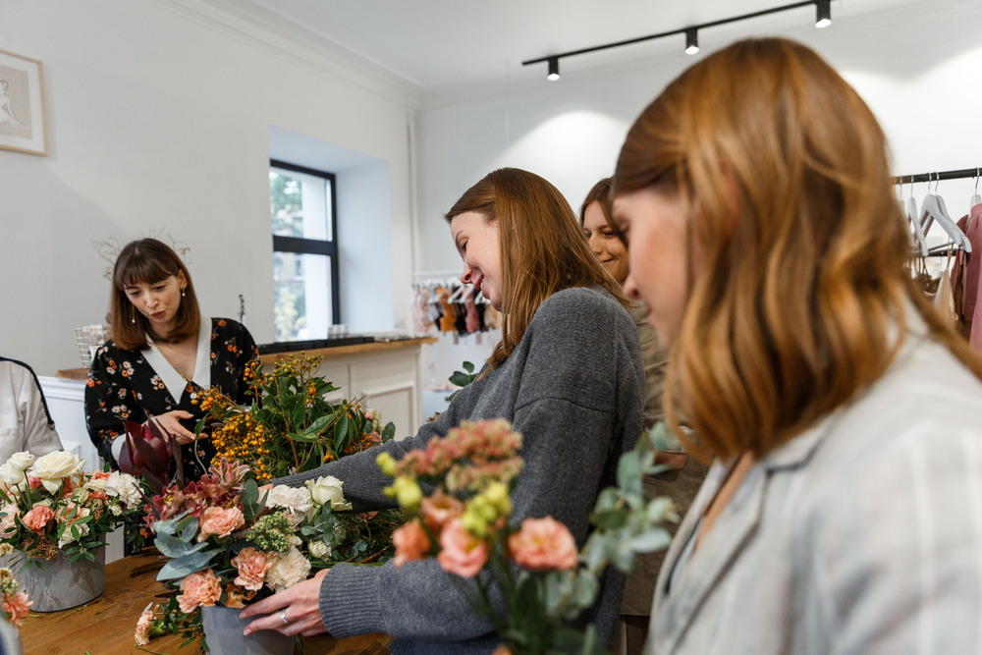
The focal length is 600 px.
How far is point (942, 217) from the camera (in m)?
2.80
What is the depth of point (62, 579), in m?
1.10
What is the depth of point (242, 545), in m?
0.86
